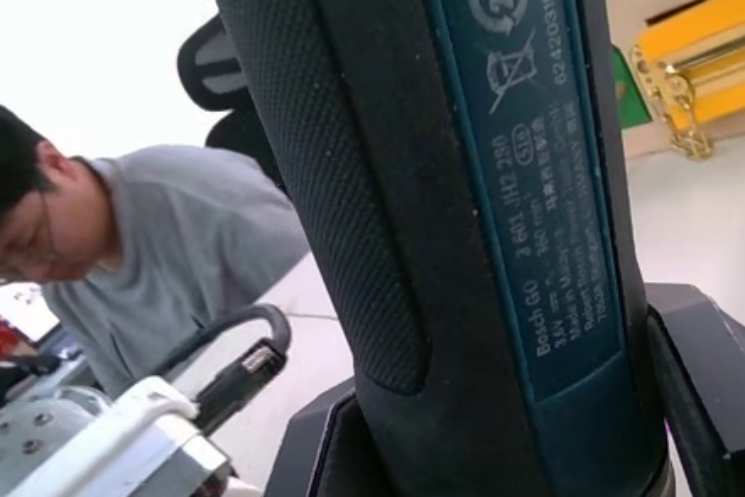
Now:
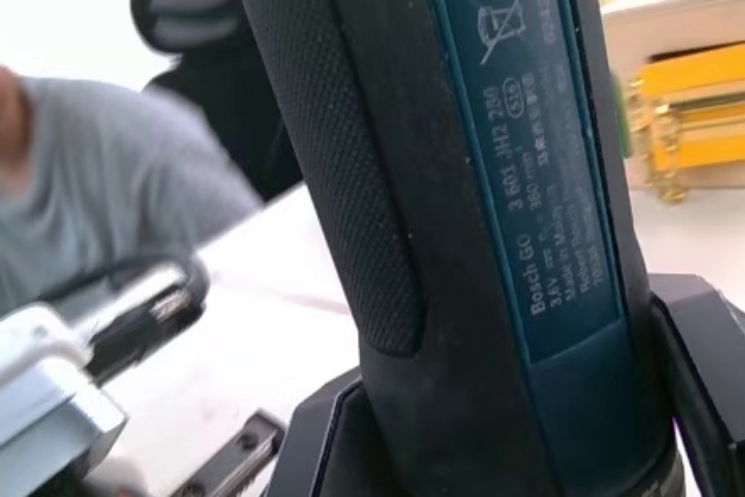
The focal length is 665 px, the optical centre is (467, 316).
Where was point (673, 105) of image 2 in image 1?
[681, 63]
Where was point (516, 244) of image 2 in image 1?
moved
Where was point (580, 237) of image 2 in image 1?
moved
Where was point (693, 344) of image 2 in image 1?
on the gripper
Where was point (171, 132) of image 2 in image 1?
[232, 180]
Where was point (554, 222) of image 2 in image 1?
moved
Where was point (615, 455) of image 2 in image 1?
on the gripper
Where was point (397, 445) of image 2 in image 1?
on the gripper
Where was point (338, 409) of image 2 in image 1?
on the gripper
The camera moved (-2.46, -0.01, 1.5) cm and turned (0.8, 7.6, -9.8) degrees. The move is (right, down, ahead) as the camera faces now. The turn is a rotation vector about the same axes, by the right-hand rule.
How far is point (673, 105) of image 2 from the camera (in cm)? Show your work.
Same point in image 1: (681, 63)
Lens distortion: small
Without the rotation = (681, 63) rotated by (-0.8, -7.6, 9.8) degrees = (624, 114)
Disparity in x = 624 - 673 = -49 px
Pixels from centre = 624 - 467 = 157 px
Depth = (focal length * move right - pixels from centre * move ahead) / disparity = (665 * (-2.46) - 157 * 1.5) / (-49) = (-1635.9 - 235.5) / (-49) = -1871.4 / (-49) = 38.2 cm
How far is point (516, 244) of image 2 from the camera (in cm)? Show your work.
Same point in image 1: it moved, so can't triangulate
Estimated depth: about 6.2 cm
